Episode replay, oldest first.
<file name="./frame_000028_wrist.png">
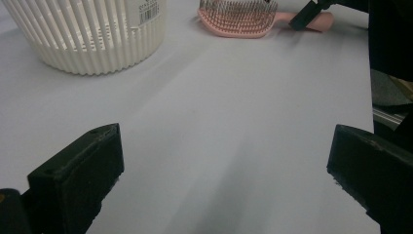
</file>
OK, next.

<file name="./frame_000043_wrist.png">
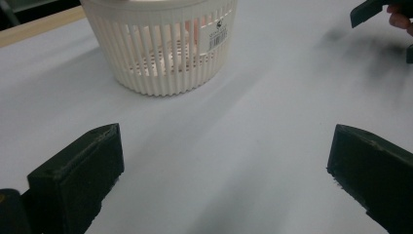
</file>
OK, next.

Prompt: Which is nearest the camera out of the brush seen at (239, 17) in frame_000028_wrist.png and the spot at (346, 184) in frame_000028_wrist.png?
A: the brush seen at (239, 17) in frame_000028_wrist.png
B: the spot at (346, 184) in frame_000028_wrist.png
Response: B

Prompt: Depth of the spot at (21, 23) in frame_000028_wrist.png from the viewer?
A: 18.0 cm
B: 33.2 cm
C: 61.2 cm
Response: A

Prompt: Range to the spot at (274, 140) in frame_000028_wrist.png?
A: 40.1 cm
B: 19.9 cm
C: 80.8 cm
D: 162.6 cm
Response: B

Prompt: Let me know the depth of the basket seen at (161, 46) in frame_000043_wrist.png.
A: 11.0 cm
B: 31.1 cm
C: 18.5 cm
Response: C

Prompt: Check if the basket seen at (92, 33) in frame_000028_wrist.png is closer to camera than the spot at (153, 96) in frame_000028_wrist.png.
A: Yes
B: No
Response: A

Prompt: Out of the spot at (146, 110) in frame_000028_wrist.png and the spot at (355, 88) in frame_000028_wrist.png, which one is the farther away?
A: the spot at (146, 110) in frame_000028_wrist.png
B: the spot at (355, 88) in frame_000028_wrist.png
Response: B

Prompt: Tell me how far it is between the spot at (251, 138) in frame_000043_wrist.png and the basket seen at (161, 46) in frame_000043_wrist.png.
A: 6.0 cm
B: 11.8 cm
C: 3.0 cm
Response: B

